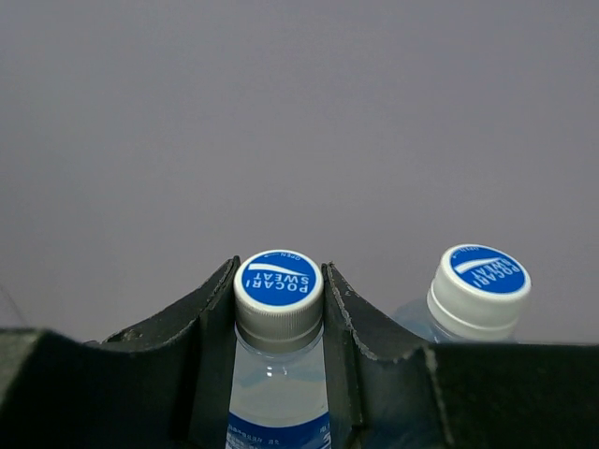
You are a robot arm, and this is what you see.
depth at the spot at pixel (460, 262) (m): 0.13
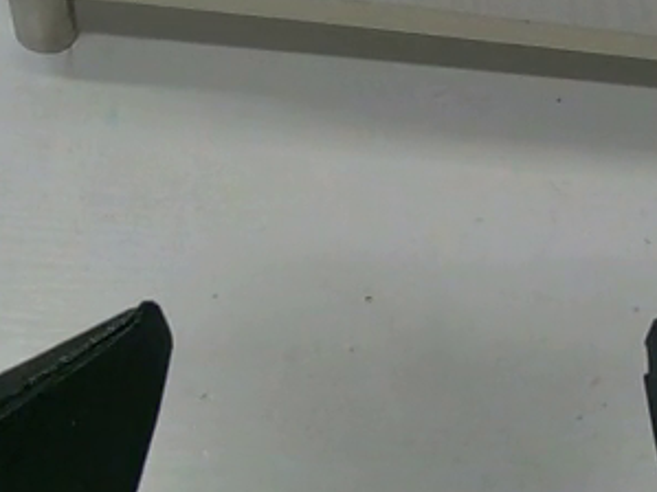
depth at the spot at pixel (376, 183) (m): 0.38
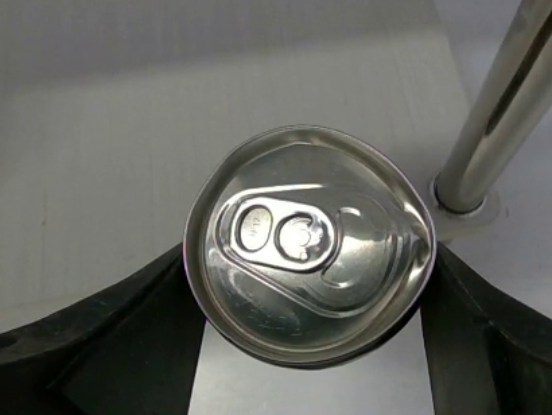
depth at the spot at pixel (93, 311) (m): 0.10
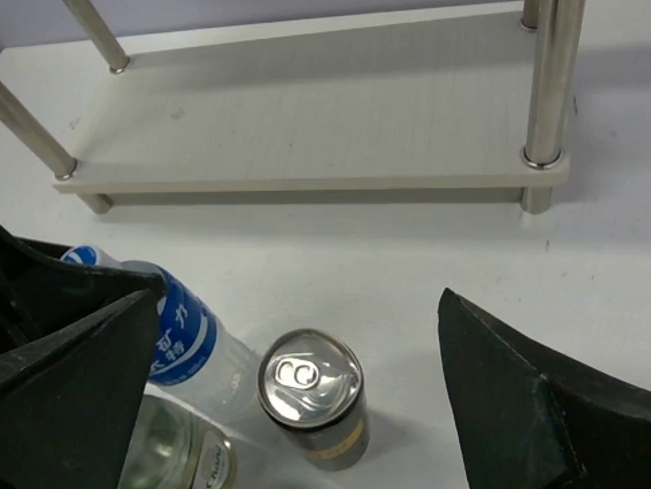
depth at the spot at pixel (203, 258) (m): 0.52
